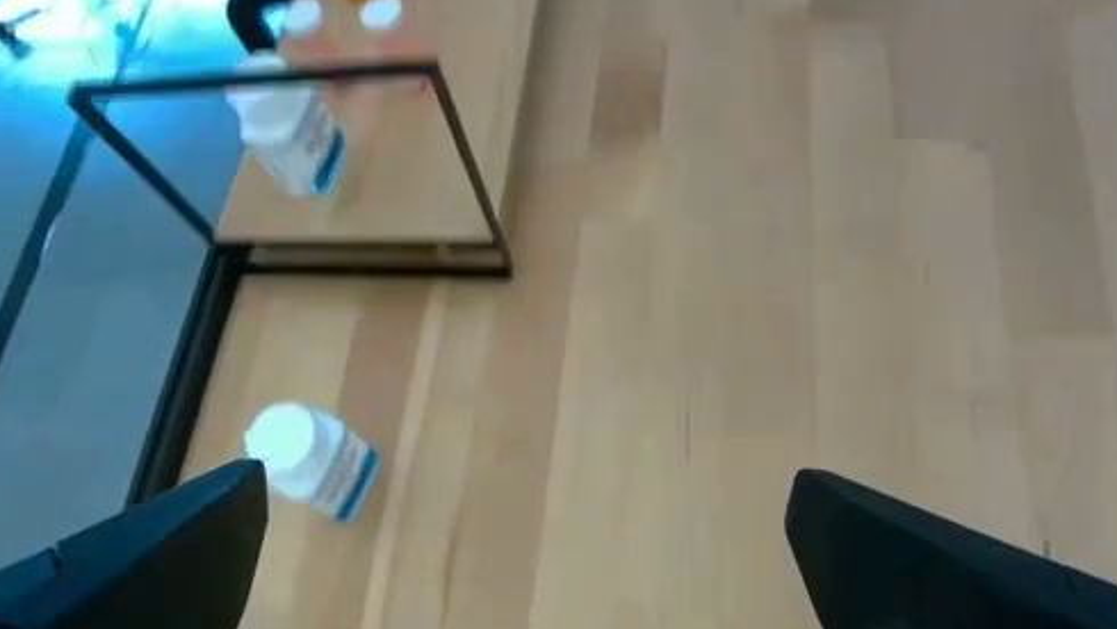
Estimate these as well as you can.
Input: At a 3 inches opening, is the white bottle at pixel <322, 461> narrow enough for the gripper fingers?
Output: Yes.
Input: In the camera's frame, what displacement brings the pale translucent cap at pixel <281, 431> to where the white bottle at pixel <322, 461> is? Give left/right, up/down and forward/back. (Unit: inches)
Output: 0.8 to the right, 0.6 down and 0.3 forward
